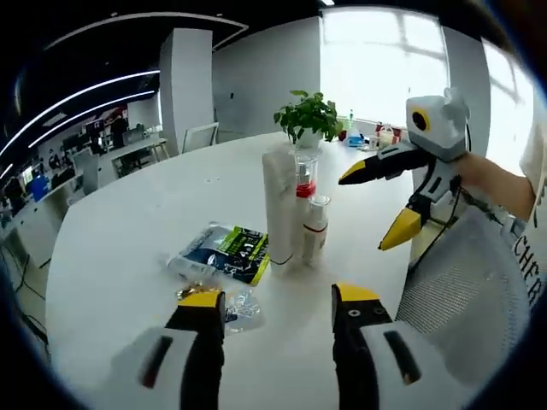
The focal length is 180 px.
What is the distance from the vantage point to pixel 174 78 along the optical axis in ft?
6.01

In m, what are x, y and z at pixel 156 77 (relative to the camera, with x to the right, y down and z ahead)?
(-3.645, -3.844, 3.487)

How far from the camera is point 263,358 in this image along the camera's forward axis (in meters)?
0.15

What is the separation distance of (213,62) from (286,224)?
421.4cm

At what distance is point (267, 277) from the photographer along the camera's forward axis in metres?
0.26

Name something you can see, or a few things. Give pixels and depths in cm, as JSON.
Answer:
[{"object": "red collar", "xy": [308, 187], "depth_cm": 23.8}, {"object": "potted plant", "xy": [308, 115], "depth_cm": 83.6}, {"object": "round white table", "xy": [128, 222], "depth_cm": 37.5}, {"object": "tall white tube", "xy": [279, 205], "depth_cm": 19.8}]

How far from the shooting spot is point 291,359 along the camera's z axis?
0.15m

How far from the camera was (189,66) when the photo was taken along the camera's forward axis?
1.90 m

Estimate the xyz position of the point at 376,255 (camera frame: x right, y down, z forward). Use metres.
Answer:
(0.183, 0.095, 0.289)

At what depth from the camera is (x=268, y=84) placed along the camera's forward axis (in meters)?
2.43

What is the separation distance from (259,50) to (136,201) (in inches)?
121.80

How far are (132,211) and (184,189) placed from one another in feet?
0.65

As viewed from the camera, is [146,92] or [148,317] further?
[146,92]

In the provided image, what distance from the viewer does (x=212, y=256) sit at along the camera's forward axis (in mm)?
295

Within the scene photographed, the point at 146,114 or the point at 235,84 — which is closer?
the point at 235,84

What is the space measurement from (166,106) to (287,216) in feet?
9.99

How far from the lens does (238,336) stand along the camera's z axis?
0.582 feet

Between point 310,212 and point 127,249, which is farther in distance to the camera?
point 127,249
